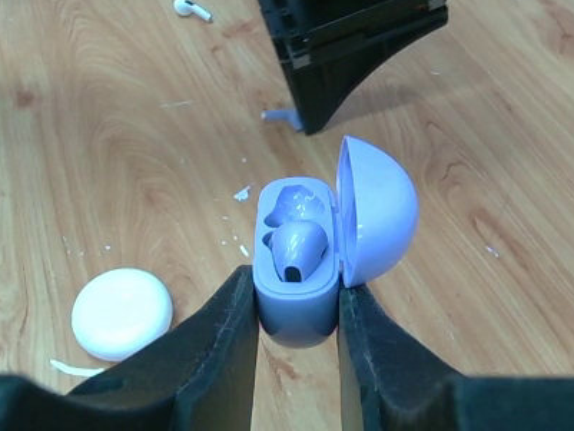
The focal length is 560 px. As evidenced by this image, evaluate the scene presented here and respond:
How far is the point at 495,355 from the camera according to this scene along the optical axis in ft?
0.981

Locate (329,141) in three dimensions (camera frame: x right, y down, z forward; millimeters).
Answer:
(30, -52, 386)

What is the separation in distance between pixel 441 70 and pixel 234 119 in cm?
17.2

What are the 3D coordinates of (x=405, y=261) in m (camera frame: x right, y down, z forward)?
(0.072, 0.028, 0.332)

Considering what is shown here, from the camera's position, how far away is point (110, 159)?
0.369 m

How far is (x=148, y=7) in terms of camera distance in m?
0.464

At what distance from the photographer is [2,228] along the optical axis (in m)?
0.335

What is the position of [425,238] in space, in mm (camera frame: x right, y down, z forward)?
(86, 14, 342)

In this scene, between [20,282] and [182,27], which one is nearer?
[20,282]

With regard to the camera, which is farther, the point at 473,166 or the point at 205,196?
the point at 473,166

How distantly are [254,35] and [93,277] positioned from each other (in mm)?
237

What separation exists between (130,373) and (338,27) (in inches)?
9.65

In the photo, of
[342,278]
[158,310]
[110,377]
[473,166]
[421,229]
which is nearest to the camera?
[110,377]

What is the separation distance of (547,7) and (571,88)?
109 millimetres

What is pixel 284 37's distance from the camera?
0.969 feet

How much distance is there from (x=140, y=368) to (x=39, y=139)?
0.333 meters

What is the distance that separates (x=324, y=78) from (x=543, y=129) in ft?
0.598

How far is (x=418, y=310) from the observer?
313mm

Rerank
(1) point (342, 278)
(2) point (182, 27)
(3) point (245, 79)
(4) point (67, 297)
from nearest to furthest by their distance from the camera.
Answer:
(1) point (342, 278)
(4) point (67, 297)
(3) point (245, 79)
(2) point (182, 27)

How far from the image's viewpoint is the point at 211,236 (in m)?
0.337

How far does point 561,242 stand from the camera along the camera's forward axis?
34.4 cm

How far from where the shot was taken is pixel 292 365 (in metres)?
0.293
